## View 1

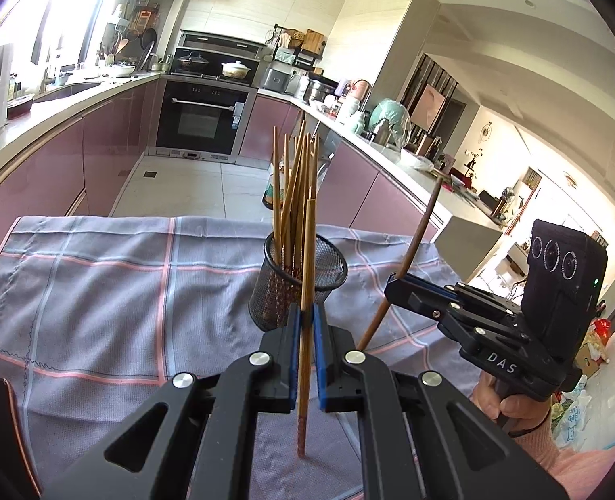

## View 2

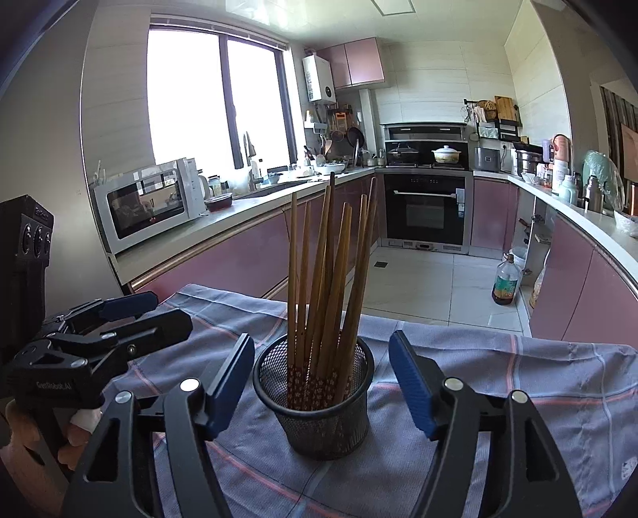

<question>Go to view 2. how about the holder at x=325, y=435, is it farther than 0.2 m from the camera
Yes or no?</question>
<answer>No.</answer>
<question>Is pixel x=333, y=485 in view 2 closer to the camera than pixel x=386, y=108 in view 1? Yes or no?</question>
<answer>Yes.</answer>
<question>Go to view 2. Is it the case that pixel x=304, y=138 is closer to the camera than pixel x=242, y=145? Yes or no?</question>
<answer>No.</answer>
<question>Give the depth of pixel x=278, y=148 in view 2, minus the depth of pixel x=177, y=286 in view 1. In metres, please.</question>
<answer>1.770 m.</answer>
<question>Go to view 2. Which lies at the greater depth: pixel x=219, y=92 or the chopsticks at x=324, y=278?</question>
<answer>Pixel x=219, y=92.</answer>
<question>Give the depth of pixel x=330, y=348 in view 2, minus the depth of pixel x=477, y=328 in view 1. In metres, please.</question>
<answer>0.075 m.</answer>
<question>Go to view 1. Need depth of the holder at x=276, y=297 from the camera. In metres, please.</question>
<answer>0.243 m.</answer>
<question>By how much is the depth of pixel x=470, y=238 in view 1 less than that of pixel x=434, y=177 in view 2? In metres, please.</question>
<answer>0.990 m.</answer>
